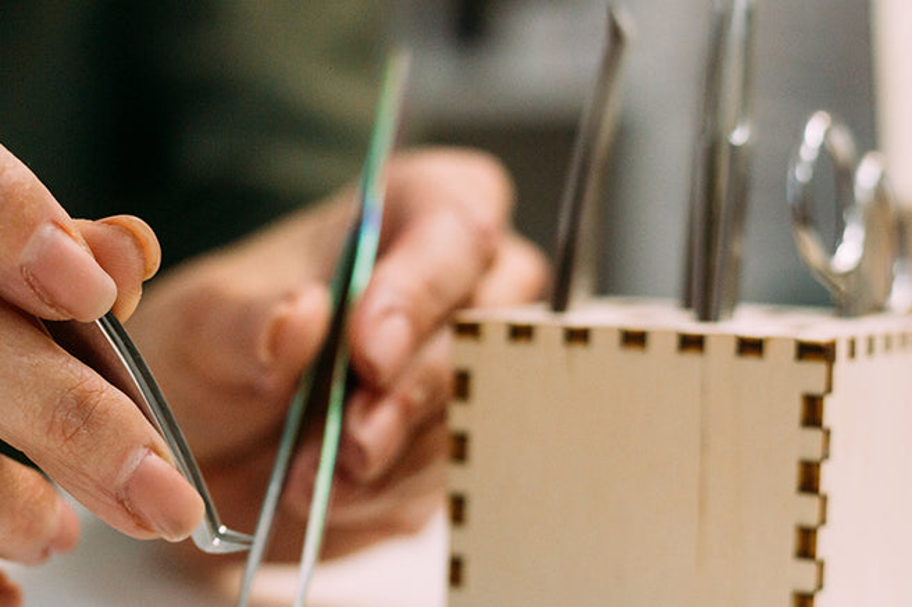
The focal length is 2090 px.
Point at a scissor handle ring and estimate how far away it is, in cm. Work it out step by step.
Position in the image: (845, 199)
Opposite edges: (819, 113), (837, 297)
Span in pixels = √((837 - 819)² + (297 - 113)²) = 185 px
Actual span ≈ 3.5 cm
Distance from the camera = focal length · actual span / span in pixels = 2090 · 3.5 / 185 = 39.5 cm
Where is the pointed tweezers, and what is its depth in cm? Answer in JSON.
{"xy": [328, 356], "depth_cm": 41.3}
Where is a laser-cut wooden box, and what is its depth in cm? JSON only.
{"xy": [690, 514], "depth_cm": 35.8}
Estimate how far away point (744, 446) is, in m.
0.353
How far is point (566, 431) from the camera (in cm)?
36.6
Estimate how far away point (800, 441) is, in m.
0.348
